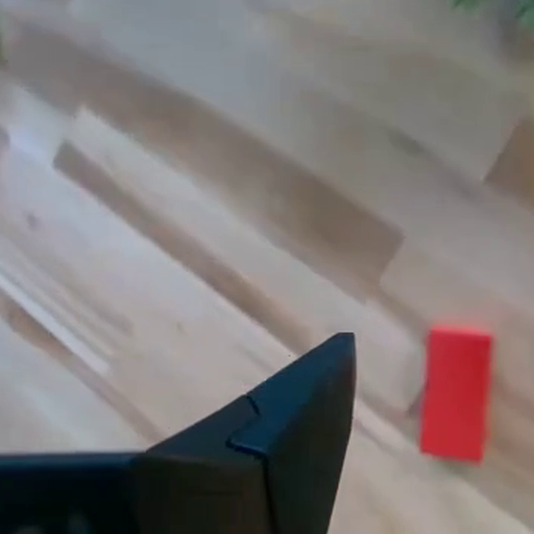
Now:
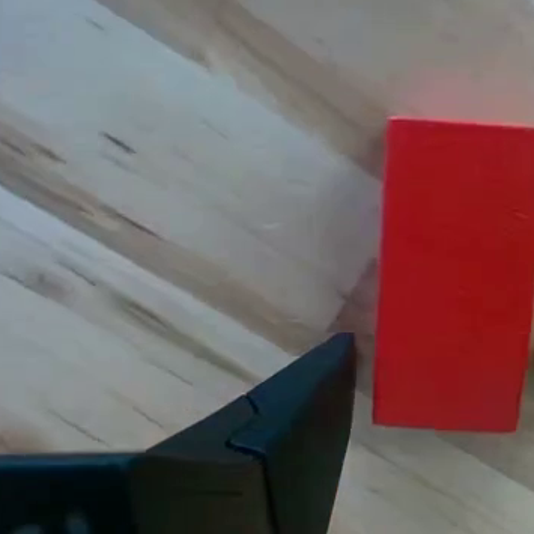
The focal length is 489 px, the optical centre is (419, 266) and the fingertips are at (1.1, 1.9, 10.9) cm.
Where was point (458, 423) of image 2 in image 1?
[455, 454]
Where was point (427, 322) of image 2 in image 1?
[444, 408]
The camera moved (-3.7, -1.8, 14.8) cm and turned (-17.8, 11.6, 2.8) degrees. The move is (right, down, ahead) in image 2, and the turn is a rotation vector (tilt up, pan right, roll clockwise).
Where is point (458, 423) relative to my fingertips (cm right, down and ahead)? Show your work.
In image 1: (455, 454)
Lens distortion: small
With the camera's turn undone = (455, 454) rotated by (17.8, -11.6, -2.8) degrees = (361, 294)
Parallax in y = 294 − 423 = -129 px
Pixels from centre = 294 − 266 = 28 px
Depth = (focal length × move down − pixels from centre × move ahead) ÷ parallax = (489 × (-1.8) − 28 × 14.8) ÷ (-129) = (-880.2 − 414.4) ÷ (-129) = -1294.6 ÷ (-129) = 10.0 cm
Right of the camera = (x − centre x) × depth ÷ focal length = (458 − 419) × 10.0 ÷ 489 = 0.8 cm
Down from the camera = (y − centre y) × depth ÷ focal length = (423 − 266) × 10.0 ÷ 489 = 3.2 cm
From the fingertips = (right, down, depth) − fingertips = (0.8, 3.2, 10.0) − (1.1, 1.9, 10.9) = (-0.3, 1.3, -0.9) cm
Is that point where the fingertips would close? yes
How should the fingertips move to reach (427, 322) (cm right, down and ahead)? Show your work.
In image 1: (444, 408)
Lens distortion: small
With the camera's turn undone = (444, 408) rotated by (17.8, -11.6, -2.8) degrees = (348, 253)
Parallax in x = 348 − 427 = -79 px
Pixels from centre = 348 − 419 = -71 px
Depth = (focal length × move right − pixels from centre × move ahead) ÷ parallax = (489 × (-3.7) − (-71) × 14.8) ÷ (-79) = (-1809.3 − (-1050.8)) ÷ (-79) = -758.5 ÷ (-79) = 9.6 cm
Right of the camera = (x − centre x) × depth ÷ focal length = (427 − 419) × 9.6 ÷ 489 = 0.2 cm
Down from the camera = (y − centre y) × depth ÷ focal length = (322 − 266) × 9.6 ÷ 489 = 1.1 cm
From the fingertips = (right, down, depth) − fingertips = (0.2, 1.1, 9.6) − (1.1, 1.9, 10.9) = (-0.9, -0.8, -1.3) cm
Is that point where the fingertips would close? maybe
